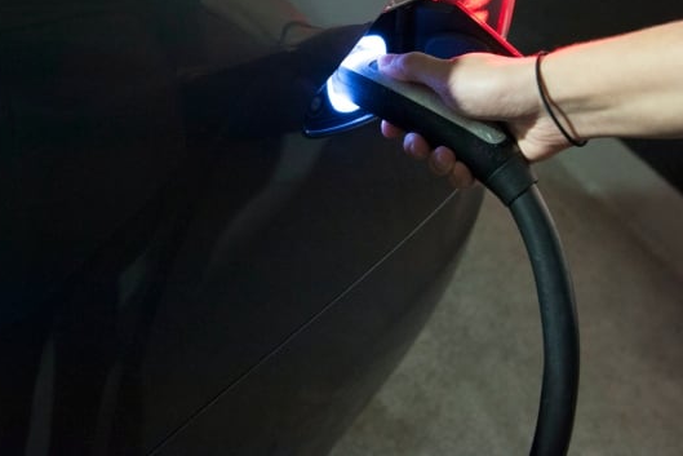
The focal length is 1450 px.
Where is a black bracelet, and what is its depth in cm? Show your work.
Location: (549, 103)
Edge pixels: (536, 54), (572, 145)
Size in pixels = sqrt((572 - 536)^2 + (145 - 54)^2) = 98 px
Physical size ≈ 6.5 cm
Depth = focal length * physical size / size in pixels = 1450 * 6.5 / 98 = 96.2 cm
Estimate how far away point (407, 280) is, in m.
1.019
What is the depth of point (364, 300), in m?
0.972
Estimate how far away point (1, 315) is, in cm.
76.7
